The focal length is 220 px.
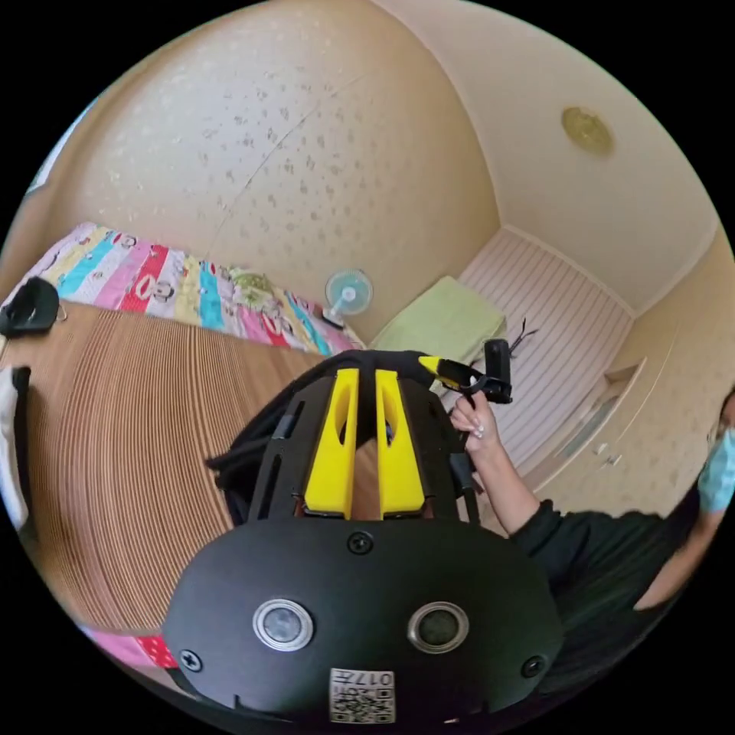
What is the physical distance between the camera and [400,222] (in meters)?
1.530

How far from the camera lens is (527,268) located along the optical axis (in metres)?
2.057

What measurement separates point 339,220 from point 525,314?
2217mm

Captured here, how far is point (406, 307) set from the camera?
2340 millimetres

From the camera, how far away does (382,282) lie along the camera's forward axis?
1896 mm

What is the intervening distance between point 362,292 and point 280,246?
64.9cm

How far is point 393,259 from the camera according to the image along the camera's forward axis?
178.1 cm

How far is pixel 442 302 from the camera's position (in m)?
2.186

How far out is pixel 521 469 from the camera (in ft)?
6.611

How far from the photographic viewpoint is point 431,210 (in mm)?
1573

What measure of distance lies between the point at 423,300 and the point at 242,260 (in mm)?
1831

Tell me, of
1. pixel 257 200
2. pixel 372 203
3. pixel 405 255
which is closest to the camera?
pixel 257 200

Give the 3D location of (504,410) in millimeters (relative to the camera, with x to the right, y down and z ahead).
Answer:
(1514, 413, 2186)

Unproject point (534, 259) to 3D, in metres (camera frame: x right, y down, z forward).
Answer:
(2.026, -1.430, 1.998)

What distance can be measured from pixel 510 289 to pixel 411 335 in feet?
4.596

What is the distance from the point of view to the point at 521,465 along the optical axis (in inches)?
80.51

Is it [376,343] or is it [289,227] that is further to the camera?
[376,343]

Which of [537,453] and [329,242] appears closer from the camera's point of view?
[329,242]

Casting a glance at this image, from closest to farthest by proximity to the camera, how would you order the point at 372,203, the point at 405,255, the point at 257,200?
the point at 257,200 < the point at 372,203 < the point at 405,255

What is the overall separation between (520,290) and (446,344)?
1254 mm

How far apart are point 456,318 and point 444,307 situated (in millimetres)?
196

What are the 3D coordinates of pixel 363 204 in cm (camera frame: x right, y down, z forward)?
(-6.6, -122.5, 127.2)

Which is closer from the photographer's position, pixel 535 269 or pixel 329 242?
pixel 329 242
